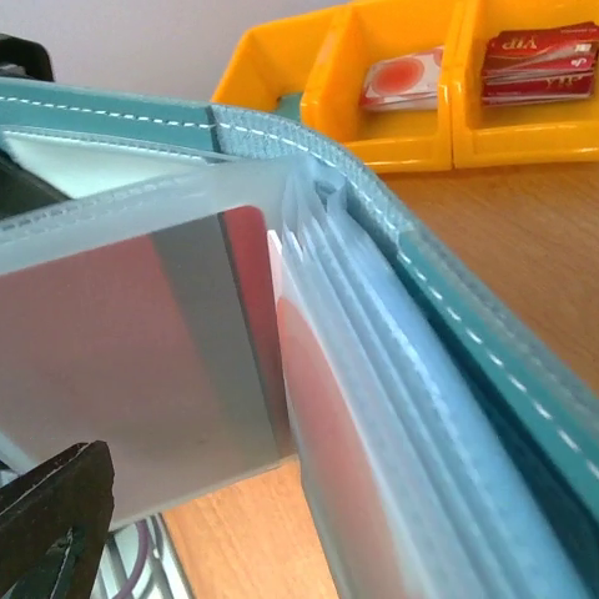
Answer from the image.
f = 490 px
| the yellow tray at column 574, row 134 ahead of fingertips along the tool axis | 30 centimetres |
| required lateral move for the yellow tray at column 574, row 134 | Right |
